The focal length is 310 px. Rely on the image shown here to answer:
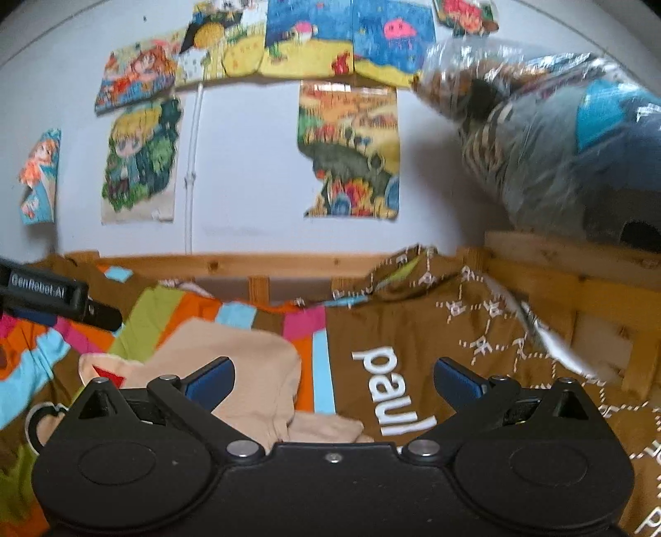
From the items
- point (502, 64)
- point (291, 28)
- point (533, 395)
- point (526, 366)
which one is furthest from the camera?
point (291, 28)

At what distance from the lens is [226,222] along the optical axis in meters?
0.728

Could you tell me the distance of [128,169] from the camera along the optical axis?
2.210ft

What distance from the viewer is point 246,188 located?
71.9cm

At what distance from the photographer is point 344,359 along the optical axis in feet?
1.606

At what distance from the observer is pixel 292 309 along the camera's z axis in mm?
686

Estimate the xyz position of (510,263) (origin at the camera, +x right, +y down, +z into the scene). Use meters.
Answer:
(0.382, -0.047, 0.595)

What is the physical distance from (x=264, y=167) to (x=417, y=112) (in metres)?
0.431

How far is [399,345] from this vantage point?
1.643ft

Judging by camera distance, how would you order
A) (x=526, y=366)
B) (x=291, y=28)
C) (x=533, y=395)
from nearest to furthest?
1. (x=533, y=395)
2. (x=526, y=366)
3. (x=291, y=28)

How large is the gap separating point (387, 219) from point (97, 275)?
2.275 ft

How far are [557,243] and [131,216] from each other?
3.288 feet

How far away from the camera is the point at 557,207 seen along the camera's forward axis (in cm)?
37.4

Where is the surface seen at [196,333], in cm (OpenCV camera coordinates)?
(-20.3, 7.1, 41.0)

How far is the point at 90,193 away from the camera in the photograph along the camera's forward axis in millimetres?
670

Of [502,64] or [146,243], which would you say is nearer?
[502,64]

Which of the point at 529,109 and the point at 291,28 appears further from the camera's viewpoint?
the point at 291,28

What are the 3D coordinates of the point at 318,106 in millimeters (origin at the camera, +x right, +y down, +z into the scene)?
(-44, -458, 695)

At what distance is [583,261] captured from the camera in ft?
1.255

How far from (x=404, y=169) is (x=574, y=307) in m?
0.525

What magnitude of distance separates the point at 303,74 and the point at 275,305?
0.605 meters

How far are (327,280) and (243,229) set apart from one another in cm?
24.9

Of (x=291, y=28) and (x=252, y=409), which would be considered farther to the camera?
(x=291, y=28)
